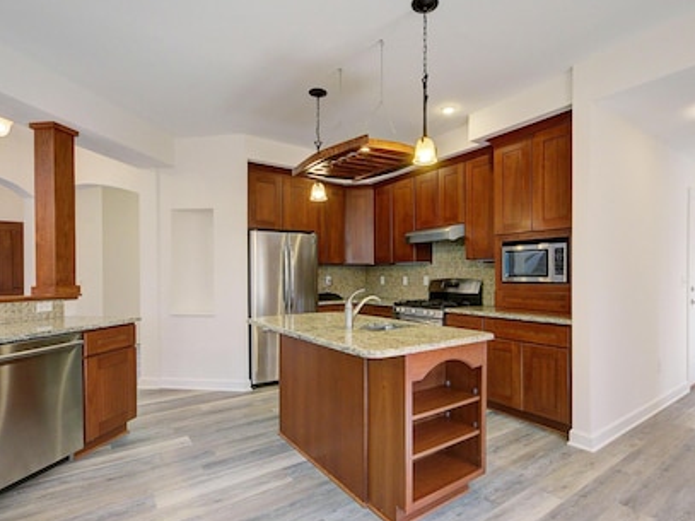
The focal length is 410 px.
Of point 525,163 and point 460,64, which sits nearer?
point 460,64

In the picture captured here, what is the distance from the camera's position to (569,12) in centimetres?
237

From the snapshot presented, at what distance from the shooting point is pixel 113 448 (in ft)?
9.87

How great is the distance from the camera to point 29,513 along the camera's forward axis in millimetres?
2205

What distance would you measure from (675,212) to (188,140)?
5.10 meters

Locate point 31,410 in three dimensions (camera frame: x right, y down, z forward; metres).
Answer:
(-1.88, 0.91, 2.50)

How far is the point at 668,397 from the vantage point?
11.9 ft

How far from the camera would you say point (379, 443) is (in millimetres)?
2091

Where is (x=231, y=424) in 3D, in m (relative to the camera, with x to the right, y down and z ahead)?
(-0.97, 1.39, 3.42)

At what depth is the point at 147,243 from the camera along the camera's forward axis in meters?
4.67

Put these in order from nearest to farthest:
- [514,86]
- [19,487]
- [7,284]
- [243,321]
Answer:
[19,487], [514,86], [243,321], [7,284]

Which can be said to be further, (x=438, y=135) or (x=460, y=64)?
(x=438, y=135)

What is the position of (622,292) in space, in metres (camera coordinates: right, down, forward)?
(2.20, 0.26, 3.11)

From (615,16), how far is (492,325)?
7.61 ft

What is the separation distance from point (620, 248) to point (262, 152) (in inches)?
143

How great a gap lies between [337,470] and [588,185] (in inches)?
103

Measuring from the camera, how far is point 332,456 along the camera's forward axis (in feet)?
8.17

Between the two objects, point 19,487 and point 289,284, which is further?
point 289,284

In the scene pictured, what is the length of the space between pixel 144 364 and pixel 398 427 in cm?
374

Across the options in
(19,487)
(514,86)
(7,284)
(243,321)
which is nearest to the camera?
(19,487)

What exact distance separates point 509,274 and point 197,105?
3.21 metres

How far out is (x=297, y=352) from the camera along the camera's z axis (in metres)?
2.87

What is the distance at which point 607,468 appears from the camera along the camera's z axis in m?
2.50
